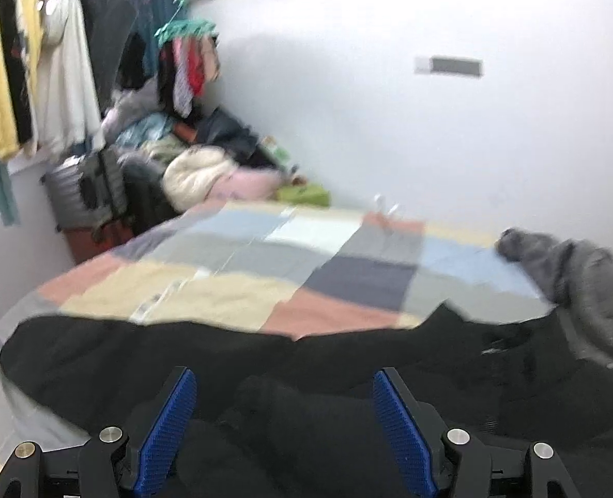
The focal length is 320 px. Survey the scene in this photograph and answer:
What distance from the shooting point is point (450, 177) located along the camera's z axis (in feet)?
4.970

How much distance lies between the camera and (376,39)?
53.77 inches

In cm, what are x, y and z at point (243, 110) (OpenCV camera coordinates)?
(-38.0, -89.2, 186.4)

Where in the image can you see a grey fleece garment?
(604, 285)

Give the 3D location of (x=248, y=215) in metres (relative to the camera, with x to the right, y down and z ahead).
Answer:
(-0.162, -0.096, 0.891)

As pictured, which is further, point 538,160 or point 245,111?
point 245,111

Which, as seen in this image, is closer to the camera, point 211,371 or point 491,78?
point 211,371

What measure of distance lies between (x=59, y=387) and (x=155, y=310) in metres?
0.239

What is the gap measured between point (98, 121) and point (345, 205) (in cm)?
137.1

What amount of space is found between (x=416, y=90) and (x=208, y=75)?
3.504ft

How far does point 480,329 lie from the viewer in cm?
34.1

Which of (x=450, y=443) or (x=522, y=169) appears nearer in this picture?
(x=450, y=443)

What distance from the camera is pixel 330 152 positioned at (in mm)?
1755

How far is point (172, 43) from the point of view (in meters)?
1.353

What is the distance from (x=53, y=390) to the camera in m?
0.268

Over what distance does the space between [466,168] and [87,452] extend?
1722mm

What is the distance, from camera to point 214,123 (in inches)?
67.20

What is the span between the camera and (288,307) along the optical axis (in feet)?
1.641
